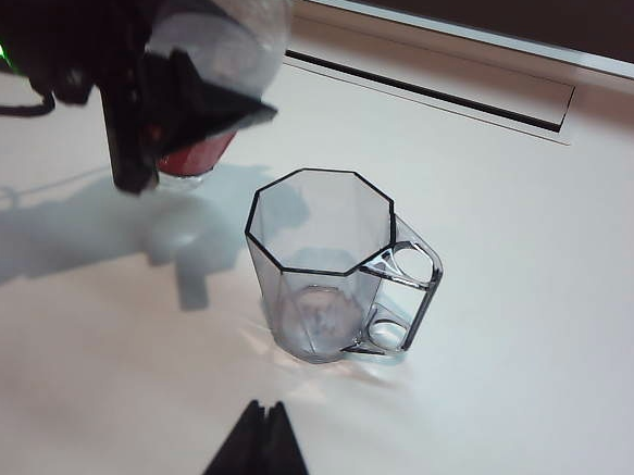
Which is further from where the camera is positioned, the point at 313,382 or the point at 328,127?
the point at 328,127

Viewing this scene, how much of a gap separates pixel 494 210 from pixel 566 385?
0.498 ft

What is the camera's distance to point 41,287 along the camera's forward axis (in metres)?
0.350

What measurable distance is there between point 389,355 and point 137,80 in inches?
8.51

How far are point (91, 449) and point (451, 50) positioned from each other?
0.535 meters

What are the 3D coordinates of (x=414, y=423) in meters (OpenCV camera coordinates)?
(0.057, 0.107, 0.288)

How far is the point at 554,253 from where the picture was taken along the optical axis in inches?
14.80

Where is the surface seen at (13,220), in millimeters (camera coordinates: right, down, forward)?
(-240, -14, 393)

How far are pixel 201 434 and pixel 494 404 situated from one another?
0.171m

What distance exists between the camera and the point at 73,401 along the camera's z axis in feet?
0.968

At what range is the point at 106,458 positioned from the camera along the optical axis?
0.898 ft

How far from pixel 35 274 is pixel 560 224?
401mm

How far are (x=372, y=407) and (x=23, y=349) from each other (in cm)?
22.3

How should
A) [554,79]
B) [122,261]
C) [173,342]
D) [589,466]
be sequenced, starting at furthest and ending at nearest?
1. [554,79]
2. [122,261]
3. [173,342]
4. [589,466]

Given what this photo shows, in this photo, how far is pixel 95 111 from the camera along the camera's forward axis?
49.4cm

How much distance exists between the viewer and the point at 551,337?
1.075 ft

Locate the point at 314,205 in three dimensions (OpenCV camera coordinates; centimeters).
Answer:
(-0.1, -1.9, 29.6)

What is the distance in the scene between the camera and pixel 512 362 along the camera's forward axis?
1.035ft

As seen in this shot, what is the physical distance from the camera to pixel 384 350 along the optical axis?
0.313 m

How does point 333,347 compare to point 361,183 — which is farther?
point 333,347

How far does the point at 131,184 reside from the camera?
21.1cm

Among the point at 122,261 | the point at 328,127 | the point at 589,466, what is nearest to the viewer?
the point at 589,466

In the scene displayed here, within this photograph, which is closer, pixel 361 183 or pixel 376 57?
pixel 361 183
